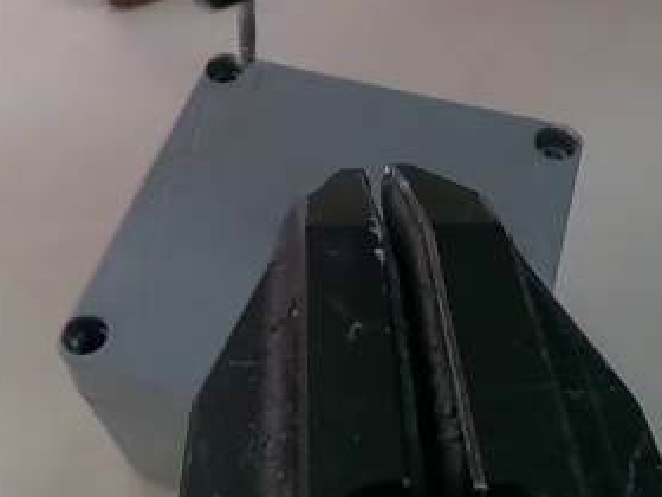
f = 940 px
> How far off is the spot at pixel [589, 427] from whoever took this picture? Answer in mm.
It's roughly 64 mm from the lens.
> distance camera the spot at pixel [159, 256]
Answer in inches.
Approximately 6.4 in.
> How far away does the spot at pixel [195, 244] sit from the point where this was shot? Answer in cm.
About 16.4 cm.
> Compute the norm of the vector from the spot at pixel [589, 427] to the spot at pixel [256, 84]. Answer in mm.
That's roughly 131 mm.
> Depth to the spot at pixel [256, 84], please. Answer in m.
That's 0.184 m.
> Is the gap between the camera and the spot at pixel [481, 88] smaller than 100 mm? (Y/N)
N
